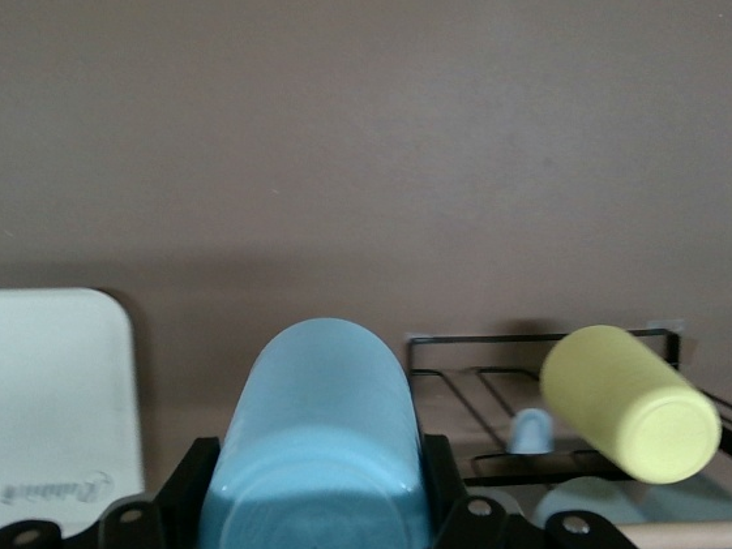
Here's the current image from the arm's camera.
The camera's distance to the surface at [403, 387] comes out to 18 cm.
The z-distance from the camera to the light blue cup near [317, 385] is 15 cm.
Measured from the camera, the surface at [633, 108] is 41 cm away.
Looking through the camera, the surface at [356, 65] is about 39 cm away.
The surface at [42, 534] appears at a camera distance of 10 cm.
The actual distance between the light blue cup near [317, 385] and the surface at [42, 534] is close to 7 cm.
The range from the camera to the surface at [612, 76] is 40 cm.
